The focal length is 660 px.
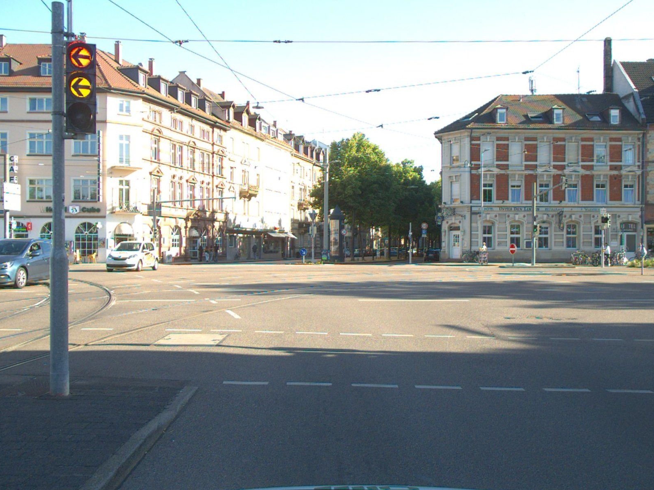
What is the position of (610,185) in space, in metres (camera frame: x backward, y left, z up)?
(-57.97, -25.02, 5.04)

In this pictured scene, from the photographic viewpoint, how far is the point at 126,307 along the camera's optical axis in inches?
573

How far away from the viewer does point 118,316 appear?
1288cm

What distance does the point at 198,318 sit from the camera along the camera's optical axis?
12.3 meters

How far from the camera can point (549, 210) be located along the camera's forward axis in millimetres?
57808

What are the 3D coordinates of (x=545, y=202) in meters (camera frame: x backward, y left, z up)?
(-58.03, -19.26, 3.60)

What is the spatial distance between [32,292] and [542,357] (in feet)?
49.0

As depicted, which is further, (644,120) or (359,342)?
(644,120)

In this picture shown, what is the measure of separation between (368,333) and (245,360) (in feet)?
9.97

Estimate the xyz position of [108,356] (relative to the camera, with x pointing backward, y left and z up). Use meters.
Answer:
(-8.15, 2.69, -1.31)

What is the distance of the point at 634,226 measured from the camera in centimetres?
5818

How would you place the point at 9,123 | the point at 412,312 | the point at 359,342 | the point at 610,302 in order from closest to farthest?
the point at 359,342 → the point at 412,312 → the point at 610,302 → the point at 9,123

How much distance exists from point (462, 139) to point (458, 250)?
9.44m

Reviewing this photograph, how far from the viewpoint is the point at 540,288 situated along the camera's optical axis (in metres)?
21.2

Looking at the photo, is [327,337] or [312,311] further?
[312,311]

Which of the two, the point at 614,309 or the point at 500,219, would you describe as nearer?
the point at 614,309

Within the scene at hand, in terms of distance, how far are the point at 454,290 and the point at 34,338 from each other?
1298 centimetres

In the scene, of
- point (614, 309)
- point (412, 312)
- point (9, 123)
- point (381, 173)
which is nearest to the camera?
point (412, 312)

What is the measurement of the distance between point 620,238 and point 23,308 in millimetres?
54437

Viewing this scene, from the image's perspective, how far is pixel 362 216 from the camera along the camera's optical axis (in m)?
74.4

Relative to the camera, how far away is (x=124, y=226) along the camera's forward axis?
5744 centimetres

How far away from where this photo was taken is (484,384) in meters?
7.27

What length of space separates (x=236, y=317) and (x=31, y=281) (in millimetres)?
10610
